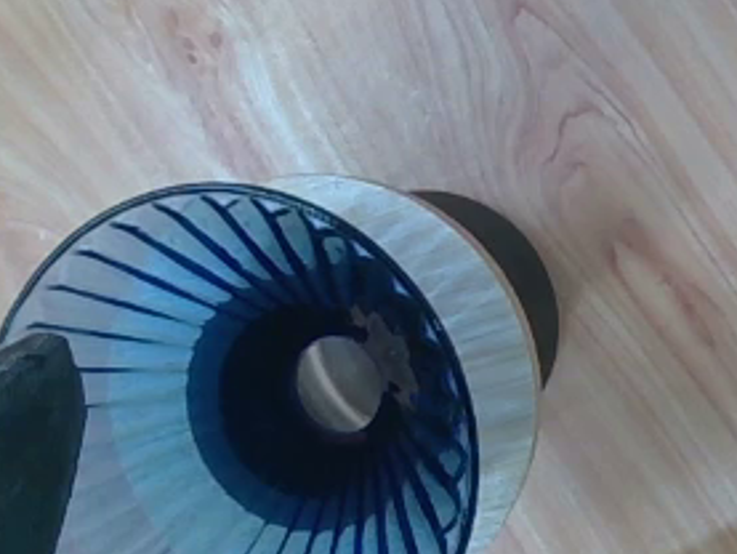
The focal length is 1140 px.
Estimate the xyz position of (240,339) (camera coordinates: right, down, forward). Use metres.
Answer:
(-0.029, 0.014, 0.264)

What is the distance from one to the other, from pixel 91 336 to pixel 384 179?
185mm

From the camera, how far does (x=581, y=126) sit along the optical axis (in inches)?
14.92

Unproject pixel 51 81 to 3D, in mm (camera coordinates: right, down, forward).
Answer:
(-118, -74, 431)

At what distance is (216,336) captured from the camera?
258mm

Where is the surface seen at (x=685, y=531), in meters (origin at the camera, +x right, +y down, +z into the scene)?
(0.106, 0.084, 0.379)

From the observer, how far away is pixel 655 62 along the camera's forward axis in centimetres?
37.1

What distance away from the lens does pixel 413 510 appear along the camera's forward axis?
0.768ft

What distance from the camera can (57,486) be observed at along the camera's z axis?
144 millimetres

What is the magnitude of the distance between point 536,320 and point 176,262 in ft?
0.582

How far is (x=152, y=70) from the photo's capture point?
1.375ft

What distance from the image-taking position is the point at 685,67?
0.368m

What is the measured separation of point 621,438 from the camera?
38.3 cm

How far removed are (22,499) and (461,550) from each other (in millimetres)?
88

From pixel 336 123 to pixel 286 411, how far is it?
0.501ft

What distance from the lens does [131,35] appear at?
16.56 inches
